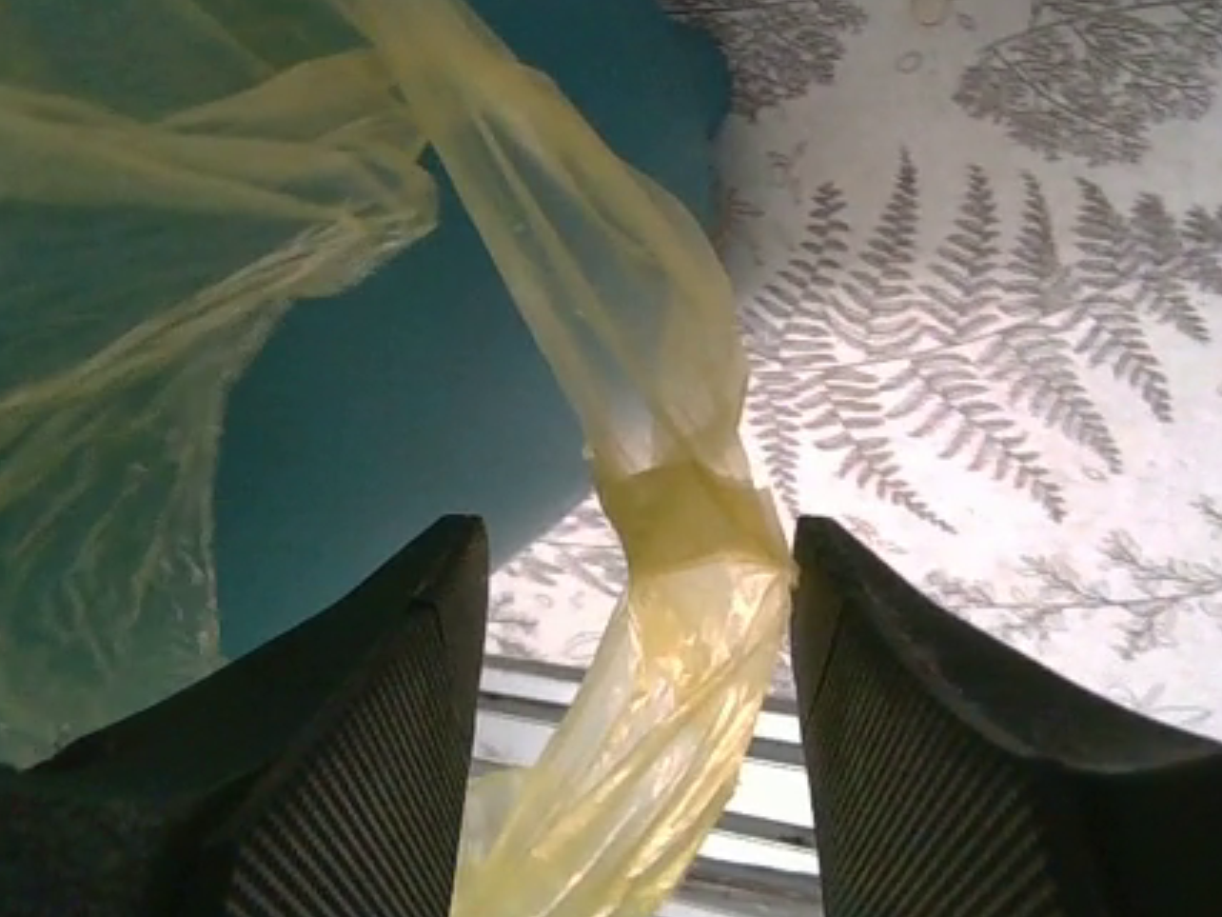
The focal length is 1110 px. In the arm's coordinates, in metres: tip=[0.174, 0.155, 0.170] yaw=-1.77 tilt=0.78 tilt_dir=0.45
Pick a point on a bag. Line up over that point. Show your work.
Bag: pixel (672, 555)
Where the gripper would land: (642, 525)
Gap right in the image ~ 0.005 m
Gap up in the image ~ -0.003 m
Image right, in the arm's axes = (cos(yaw), sin(yaw)) = (cos(-1.77), sin(-1.77)) = (-0.198, -0.980)
Image up, in the arm's axes = (-sin(yaw), cos(yaw)) = (0.980, -0.198)
Move = gap right * image right + gap up * image up = 0.005 * (-0.198, -0.980) + (-0.003) * (0.980, -0.198) = (-0.004, -0.004) m
New position = tip + move = (0.174, 0.155) + (-0.004, -0.004) = (0.170, 0.151) m
Length of the move = sqrt((-0.004)**2 + (-0.004)**2) = 0.006 m
Already lined up (within 0.02 m)? 0.006 < 0.02, so yes
